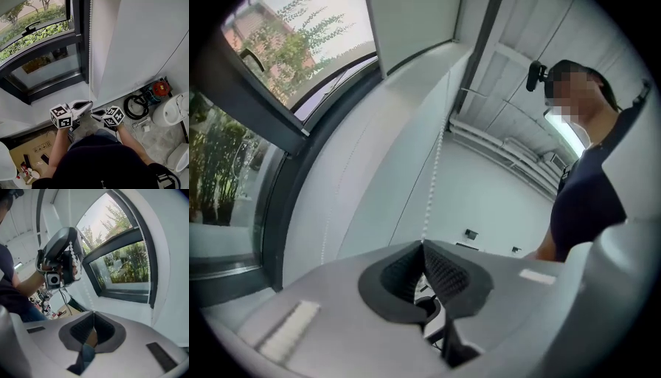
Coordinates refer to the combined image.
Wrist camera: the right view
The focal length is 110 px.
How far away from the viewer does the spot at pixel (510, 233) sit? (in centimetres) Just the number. 173.4
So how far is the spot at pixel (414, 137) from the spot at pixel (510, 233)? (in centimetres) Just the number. 246.5
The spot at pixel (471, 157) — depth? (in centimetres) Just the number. 202.2
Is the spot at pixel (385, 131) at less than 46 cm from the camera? Yes
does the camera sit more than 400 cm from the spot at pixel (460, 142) No
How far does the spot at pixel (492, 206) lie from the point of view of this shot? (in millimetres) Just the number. 1836
